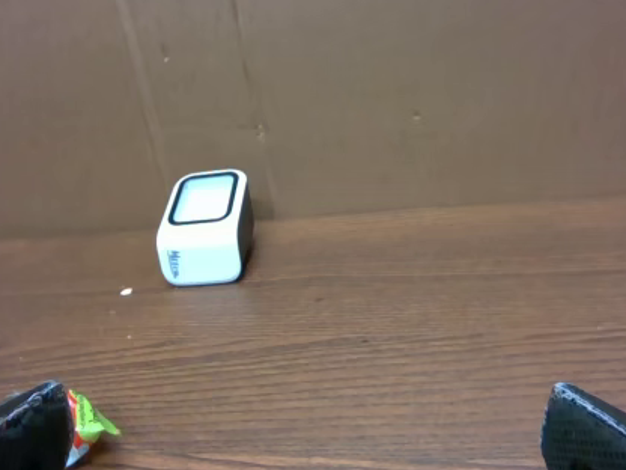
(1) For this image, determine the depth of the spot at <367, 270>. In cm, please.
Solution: 50.8
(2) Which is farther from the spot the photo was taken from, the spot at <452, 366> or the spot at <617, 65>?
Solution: spot at <617, 65>
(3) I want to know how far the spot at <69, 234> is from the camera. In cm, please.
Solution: 72.3
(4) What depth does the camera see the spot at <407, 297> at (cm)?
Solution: 45.6
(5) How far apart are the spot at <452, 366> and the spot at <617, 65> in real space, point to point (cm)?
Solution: 39.0
